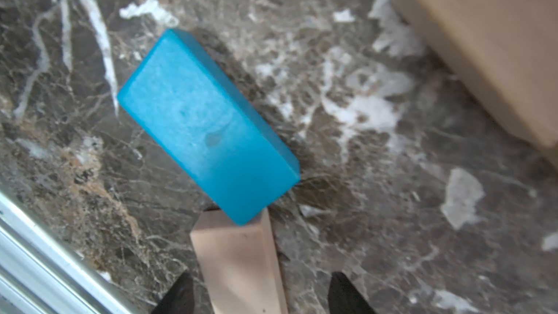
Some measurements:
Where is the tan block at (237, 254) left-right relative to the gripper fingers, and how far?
Left 1 cm.
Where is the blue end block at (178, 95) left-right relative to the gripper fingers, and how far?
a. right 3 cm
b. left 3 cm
b
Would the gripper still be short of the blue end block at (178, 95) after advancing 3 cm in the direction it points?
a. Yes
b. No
b
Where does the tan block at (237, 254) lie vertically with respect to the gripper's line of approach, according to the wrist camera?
Up 1 cm.
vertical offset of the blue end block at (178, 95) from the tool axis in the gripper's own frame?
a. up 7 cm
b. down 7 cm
a
